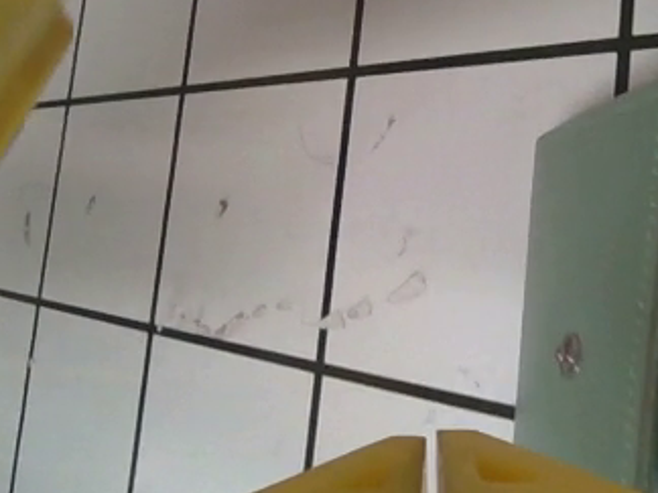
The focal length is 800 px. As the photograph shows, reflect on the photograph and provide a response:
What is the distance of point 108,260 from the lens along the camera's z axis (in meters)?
0.371

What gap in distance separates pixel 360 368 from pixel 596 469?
0.114 metres

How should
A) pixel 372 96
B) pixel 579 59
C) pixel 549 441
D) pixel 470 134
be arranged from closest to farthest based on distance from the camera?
pixel 549 441, pixel 579 59, pixel 470 134, pixel 372 96

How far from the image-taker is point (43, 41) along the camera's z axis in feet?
0.681

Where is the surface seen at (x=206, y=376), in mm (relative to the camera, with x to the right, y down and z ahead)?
(-45, 48, 313)

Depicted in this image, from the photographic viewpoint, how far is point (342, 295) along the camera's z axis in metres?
0.266

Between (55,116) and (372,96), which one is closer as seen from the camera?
(372,96)

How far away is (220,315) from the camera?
0.311m

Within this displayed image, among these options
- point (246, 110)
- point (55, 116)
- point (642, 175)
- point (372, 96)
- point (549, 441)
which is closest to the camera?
point (642, 175)

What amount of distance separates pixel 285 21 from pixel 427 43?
0.237 feet

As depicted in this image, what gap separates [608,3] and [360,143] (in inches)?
3.70

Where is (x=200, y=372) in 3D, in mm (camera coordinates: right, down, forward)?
(-48, 47, 317)

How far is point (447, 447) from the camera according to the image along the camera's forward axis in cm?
8.5

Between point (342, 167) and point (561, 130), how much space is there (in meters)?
0.091

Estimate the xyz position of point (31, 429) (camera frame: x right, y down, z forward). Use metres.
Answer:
(-0.141, 0.086, 0.406)

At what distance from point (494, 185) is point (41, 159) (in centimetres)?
28.3

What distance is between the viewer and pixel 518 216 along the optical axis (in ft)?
0.722

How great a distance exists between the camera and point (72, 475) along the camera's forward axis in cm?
37.5

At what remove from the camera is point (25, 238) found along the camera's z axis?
432 millimetres

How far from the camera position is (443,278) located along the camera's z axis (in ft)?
0.778

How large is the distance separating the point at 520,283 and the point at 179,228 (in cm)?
16.3

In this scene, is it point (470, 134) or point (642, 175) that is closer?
point (642, 175)
